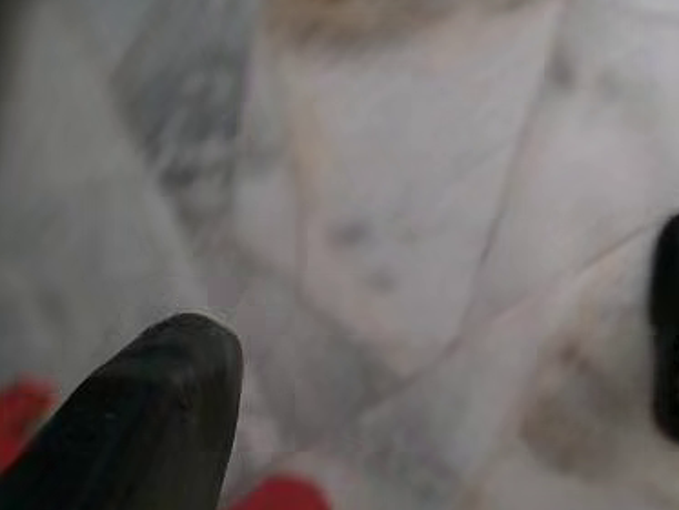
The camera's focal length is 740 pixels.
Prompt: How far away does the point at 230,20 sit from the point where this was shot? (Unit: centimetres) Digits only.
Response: 66.8

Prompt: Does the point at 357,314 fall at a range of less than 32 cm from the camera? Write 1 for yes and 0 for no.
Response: 0

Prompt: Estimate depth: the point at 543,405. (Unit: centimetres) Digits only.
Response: 61.2

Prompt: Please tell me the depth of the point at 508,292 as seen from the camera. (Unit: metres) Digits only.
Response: 0.616

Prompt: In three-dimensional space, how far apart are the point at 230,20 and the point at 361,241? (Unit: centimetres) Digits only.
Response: 22.4

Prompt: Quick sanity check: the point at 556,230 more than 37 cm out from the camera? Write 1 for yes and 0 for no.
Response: 1

